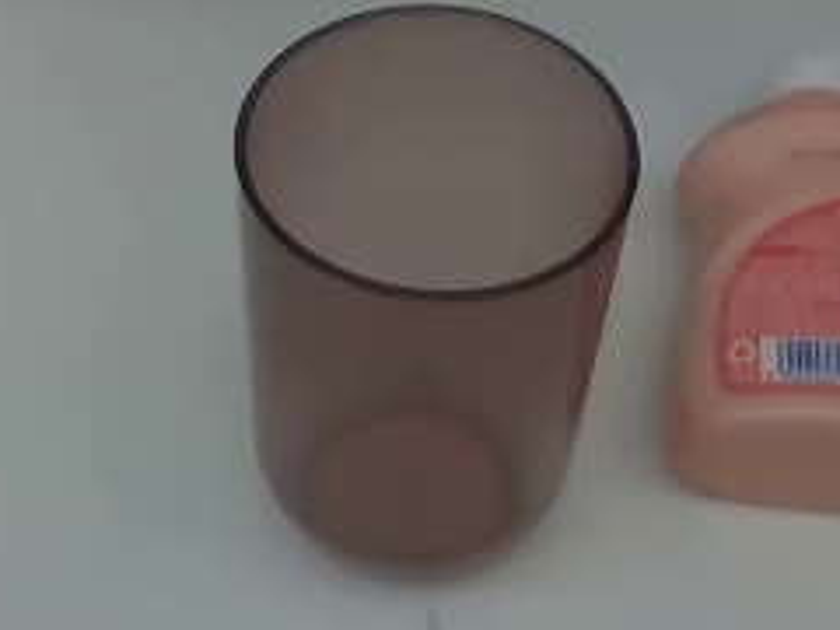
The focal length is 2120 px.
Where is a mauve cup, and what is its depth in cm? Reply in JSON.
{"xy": [435, 159], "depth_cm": 37.5}
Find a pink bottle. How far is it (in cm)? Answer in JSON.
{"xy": [806, 404], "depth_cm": 41.4}
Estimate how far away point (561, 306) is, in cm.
35.1
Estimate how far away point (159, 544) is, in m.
0.424
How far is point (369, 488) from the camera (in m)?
0.394
